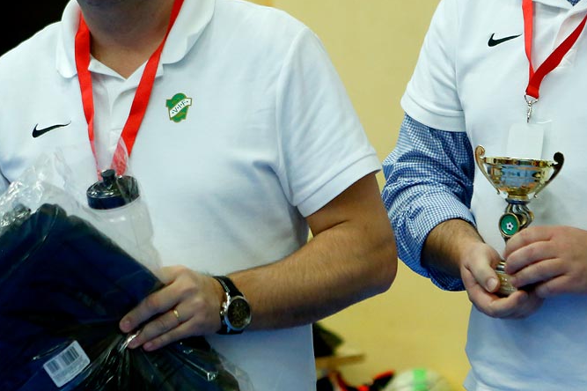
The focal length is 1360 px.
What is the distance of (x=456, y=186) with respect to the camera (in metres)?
2.32

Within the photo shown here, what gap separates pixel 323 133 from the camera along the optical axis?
6.59ft

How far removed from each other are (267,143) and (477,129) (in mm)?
378

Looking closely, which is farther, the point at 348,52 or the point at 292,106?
the point at 348,52

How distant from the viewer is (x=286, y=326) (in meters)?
1.98

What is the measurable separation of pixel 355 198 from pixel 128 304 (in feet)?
1.28

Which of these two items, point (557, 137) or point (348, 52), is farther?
point (348, 52)

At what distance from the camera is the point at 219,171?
2.00m

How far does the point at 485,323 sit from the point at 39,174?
2.55 feet

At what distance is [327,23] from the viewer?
5.07 meters

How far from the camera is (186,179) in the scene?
200 cm

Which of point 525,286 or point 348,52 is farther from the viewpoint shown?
point 348,52

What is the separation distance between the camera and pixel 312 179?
2002 millimetres

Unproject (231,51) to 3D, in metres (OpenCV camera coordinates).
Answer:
(-0.09, -0.22, 2.05)

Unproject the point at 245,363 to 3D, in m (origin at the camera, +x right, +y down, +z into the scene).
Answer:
(-0.07, 0.24, 2.01)

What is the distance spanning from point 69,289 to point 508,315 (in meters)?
0.65

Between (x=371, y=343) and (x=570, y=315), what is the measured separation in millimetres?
3065

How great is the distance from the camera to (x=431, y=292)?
486 centimetres

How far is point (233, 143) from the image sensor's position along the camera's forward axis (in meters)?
2.00

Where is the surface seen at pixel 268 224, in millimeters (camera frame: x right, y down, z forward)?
(-37, 42, 2035)

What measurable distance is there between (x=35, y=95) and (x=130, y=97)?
0.57ft
